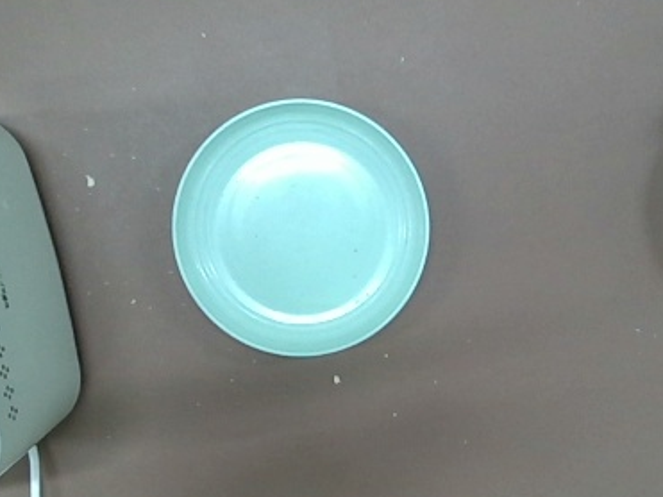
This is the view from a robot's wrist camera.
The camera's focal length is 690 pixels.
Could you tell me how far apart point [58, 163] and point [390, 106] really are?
Measured in 3D, the distance from point [58, 163] to point [390, 106] is 26.6 cm.
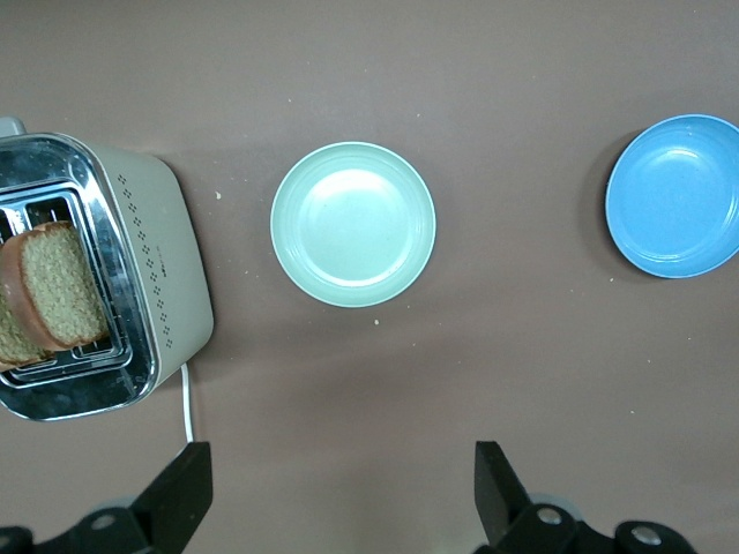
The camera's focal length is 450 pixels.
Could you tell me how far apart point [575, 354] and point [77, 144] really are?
Measured in 3D, the distance from point [575, 354] to point [77, 144] is 60.6 cm.
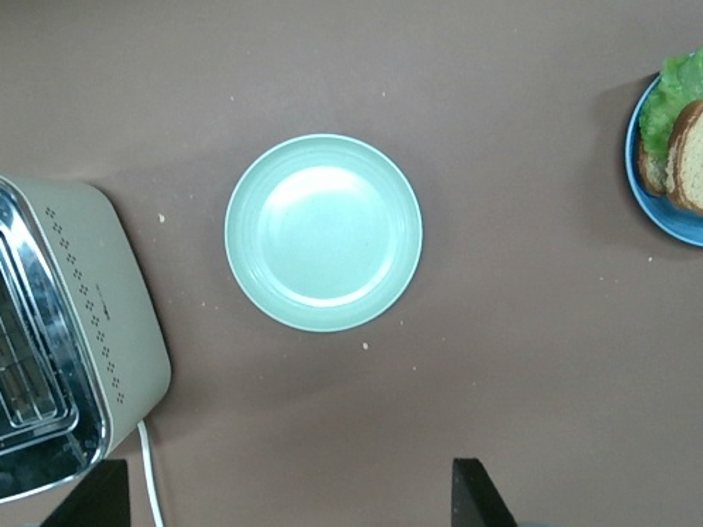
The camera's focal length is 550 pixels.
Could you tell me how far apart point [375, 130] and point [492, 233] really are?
Measured in 3D, the distance from point [375, 130] to point [492, 233] is 16.3 cm.
